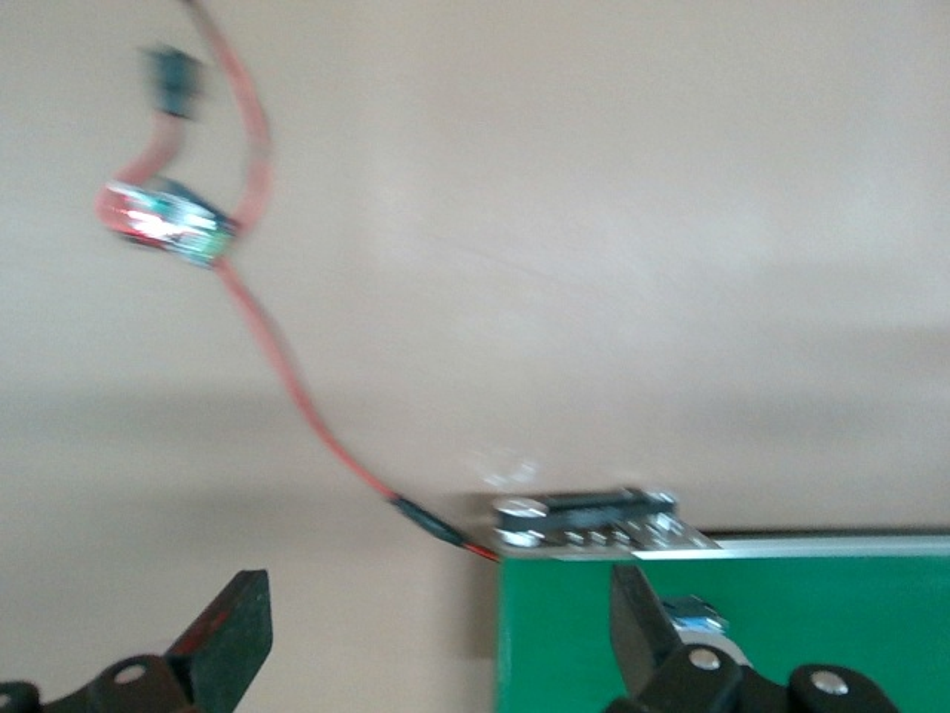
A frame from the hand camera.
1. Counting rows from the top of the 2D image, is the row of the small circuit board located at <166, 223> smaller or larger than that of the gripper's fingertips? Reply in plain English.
The row number is smaller for the small circuit board located at <166, 223>.
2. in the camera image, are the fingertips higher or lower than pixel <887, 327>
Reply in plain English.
In the camera image, the fingertips appear lower than pixel <887, 327>.
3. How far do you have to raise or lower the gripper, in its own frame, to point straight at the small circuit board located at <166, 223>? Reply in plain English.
5.1 inches up.
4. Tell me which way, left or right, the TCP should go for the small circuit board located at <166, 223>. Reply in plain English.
It's left for the small circuit board located at <166, 223>.
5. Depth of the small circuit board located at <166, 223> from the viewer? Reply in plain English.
Approximately 13.7 inches.
